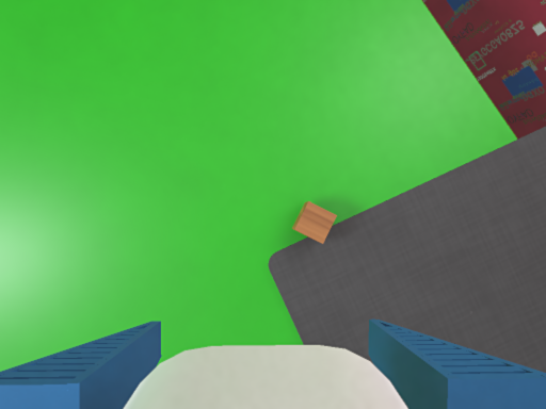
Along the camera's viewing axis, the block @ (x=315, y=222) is 27.3 cm out.
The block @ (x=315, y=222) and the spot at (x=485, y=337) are 17.7 cm apart.
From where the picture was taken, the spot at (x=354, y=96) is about 30.4 cm away.
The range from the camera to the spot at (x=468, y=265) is 30.1 cm.
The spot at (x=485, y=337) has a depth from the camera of 29.9 cm.
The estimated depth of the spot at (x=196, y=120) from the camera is 29.9 cm.
